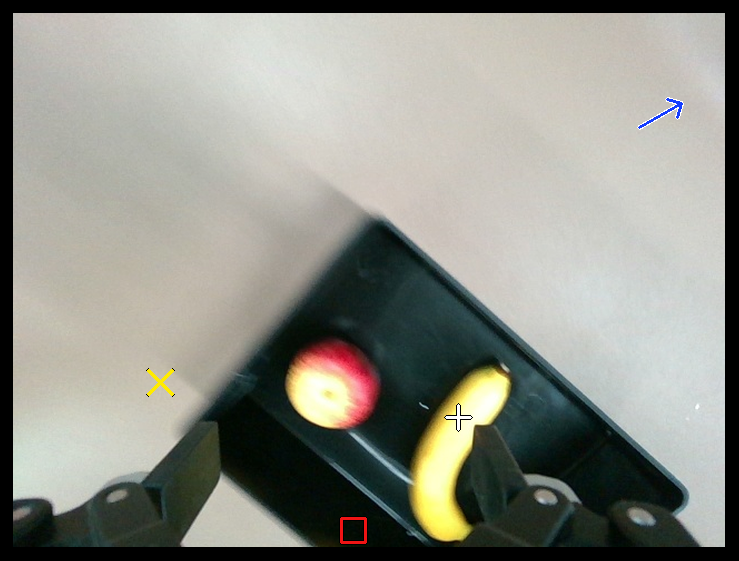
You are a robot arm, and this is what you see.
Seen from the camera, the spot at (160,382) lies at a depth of four hundred fifty-one millimetres.
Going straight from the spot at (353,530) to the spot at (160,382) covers two hundred forty-seven millimetres.
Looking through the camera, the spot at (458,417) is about three hundred eighty-three millimetres away.
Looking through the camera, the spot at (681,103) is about three hundred sixty millimetres away.
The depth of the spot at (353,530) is four hundred millimetres.
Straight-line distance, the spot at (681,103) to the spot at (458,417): three hundred twenty-eight millimetres.
